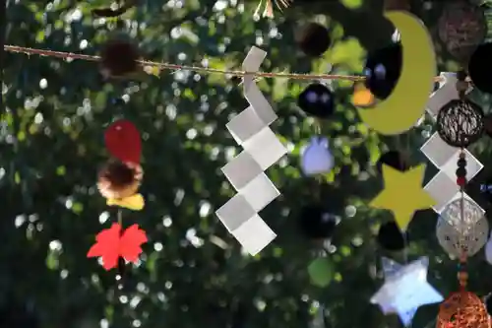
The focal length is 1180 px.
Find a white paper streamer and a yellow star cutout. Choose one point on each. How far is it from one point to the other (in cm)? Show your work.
White paper streamer: at (251, 164), depth ≈ 133.2 cm
Yellow star cutout: at (402, 194), depth ≈ 117.9 cm
Gap across the image ≈ 15.4 cm
Depth gap = 133.2 − 117.9 = 15.3 cm
Total distance = √(gap across the image² + depth gap²) = √(15.4² + 15.3²) = 21.7 cm
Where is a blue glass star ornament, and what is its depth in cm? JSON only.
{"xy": [405, 289], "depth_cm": 134.8}
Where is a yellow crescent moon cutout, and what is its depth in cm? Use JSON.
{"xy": [407, 81], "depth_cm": 109.1}
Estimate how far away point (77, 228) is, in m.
1.620
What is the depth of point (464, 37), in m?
1.189
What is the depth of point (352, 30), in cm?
142.9
